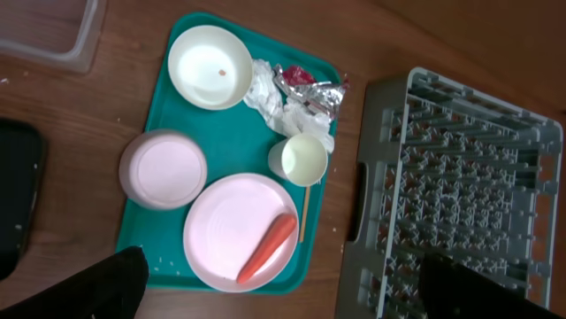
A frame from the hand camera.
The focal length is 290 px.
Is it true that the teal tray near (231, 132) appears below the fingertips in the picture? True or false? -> False.
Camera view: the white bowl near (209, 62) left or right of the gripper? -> Left, judging by the image.
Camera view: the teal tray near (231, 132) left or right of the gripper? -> Left, judging by the image.
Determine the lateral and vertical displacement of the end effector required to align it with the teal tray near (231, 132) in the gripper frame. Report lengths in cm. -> You'd move 8.5 cm left and 9.1 cm down.
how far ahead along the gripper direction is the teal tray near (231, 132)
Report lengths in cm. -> Approx. 36.2 cm.
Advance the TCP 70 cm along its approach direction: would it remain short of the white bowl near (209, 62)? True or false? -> False.
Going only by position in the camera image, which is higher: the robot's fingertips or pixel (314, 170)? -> Pixel (314, 170) is higher in the camera image.
